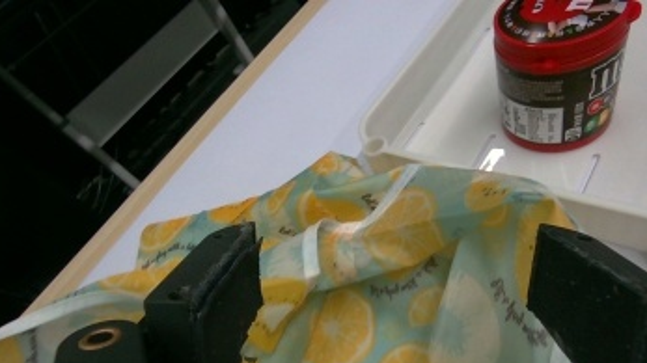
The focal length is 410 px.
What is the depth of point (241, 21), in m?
2.121
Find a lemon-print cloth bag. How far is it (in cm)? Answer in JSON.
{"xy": [401, 354], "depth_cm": 21.0}
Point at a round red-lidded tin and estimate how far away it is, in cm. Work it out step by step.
Pixel: (558, 36)
Endpoints: (498, 76), (619, 76)
Span in the image = 619 − 498 = 121 px
Real span ≈ 6.1 cm
Depth = focal length × real span / span in the image = 410 × 6.1 / 121 = 20.7 cm
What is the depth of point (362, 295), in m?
0.235
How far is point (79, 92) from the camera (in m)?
1.619
